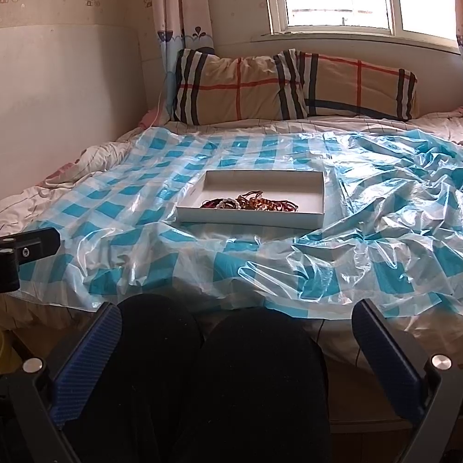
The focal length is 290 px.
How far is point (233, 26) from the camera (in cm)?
123.6
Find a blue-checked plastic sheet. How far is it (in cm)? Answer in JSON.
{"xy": [429, 223], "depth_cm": 44.0}
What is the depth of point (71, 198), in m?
0.674
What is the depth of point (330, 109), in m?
1.182
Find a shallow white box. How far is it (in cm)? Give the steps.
Location: (303, 188)
Edge pixels: (188, 193), (324, 201)
Size in the image = √((324 - 188)² + (201 - 193)²) = 136 px
True size ≈ 30.3 cm
Depth = focal length × true size / size in the image = 290 × 30.3 / 136 = 64.6 cm
